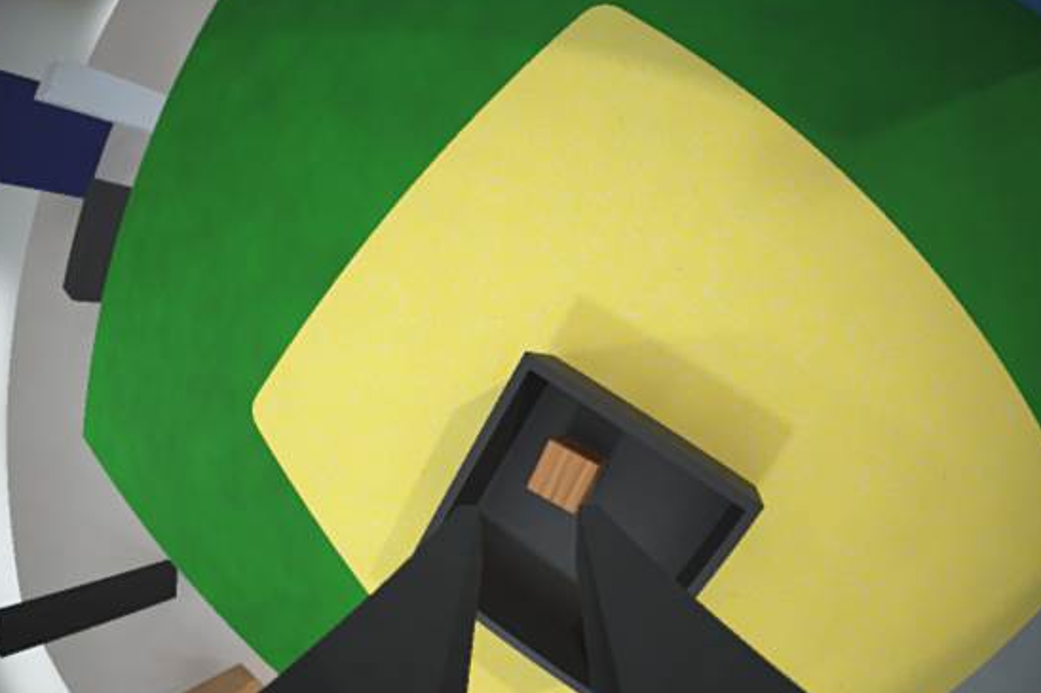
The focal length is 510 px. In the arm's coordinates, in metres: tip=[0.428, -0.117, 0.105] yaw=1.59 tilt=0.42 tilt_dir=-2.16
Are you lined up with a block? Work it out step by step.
Block: at (567, 471)
Where the gripper would land: (637, 440)
Gap right in the image ~ -0.032 m
Gap up in the image ~ -0.013 m
Image right, in the arm's axes = (cos(yaw), sin(yaw)) = (cos(1.59), sin(1.59)) = (-0.019, 1.000)
Image up, in the arm's axes = (-sin(yaw), cos(yaw)) = (-1.000, -0.019)
Move = gap right * image right + gap up * image up = -0.032 * (-0.019, 1.000) + (-0.013) * (-1.000, -0.019) = (0.014, -0.032) m
Target = tip + move = (0.428, -0.117) + (0.014, -0.032) = (0.442, -0.149) m
Length of the move = sqrt(0.014**2 + (-0.032)**2) = 0.035 m
Lined up (within 0.02 m)? 0.035 >= 0.02, so no
